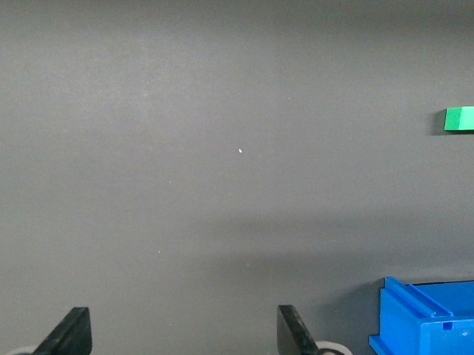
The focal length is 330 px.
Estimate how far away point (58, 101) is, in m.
0.53
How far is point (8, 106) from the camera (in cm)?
53.4
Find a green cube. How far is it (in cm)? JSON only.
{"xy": [458, 117], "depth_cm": 50.6}
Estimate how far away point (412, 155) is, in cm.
54.6
